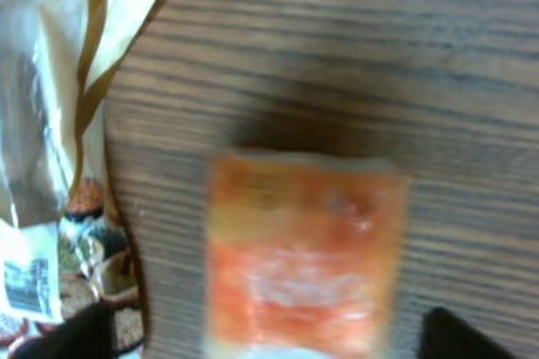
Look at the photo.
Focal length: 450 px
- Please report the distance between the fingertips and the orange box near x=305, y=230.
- Around 1.3 in.
